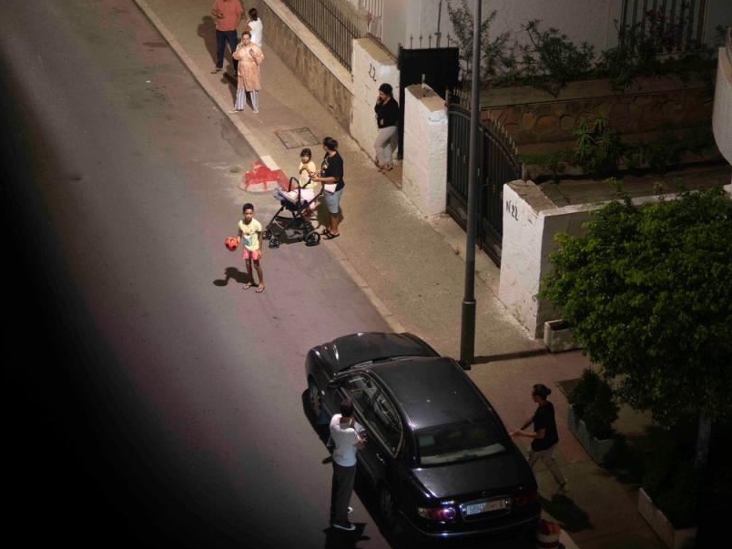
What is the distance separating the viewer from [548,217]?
18407 mm

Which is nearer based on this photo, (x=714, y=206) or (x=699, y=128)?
(x=714, y=206)

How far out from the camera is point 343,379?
16417 mm

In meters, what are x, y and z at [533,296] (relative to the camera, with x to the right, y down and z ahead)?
(2.42, 0.32, 19.07)

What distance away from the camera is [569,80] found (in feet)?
87.0

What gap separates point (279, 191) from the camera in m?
22.0

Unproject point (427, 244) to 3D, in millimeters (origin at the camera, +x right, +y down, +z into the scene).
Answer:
(1039, -508, 22265)

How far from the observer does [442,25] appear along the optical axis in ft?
83.0

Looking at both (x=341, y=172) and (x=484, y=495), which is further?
(x=341, y=172)

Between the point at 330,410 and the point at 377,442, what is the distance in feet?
4.25

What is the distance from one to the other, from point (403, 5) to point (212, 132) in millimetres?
4511

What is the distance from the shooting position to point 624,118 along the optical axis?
26.5 meters

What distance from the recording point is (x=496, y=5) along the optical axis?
26.0 m

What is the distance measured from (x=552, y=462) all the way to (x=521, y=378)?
2717 millimetres

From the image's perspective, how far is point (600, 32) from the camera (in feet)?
88.6

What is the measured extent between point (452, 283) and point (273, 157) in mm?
5663

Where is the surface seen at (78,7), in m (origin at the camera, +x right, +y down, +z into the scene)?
(-6.87, -6.38, 31.65)

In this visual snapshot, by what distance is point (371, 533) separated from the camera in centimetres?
1524

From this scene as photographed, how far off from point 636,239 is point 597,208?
9.65 feet

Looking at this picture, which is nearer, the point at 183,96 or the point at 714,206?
the point at 714,206

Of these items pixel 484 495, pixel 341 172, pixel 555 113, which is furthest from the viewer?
pixel 555 113

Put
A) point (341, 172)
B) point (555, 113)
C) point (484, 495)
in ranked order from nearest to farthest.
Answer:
point (484, 495)
point (341, 172)
point (555, 113)

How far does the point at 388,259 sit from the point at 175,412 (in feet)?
18.6
